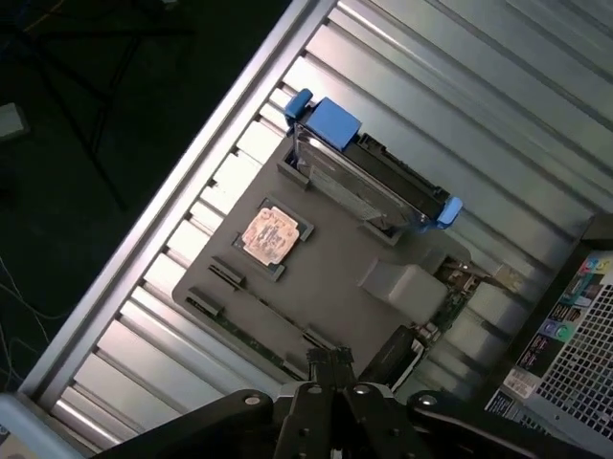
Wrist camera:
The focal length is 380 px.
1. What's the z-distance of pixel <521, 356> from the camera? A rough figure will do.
35 centimetres
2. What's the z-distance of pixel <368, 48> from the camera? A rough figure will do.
38 centimetres
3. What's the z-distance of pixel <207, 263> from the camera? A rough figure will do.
36 centimetres
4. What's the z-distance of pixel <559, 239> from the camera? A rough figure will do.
37 centimetres
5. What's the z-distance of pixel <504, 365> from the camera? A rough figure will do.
36 centimetres
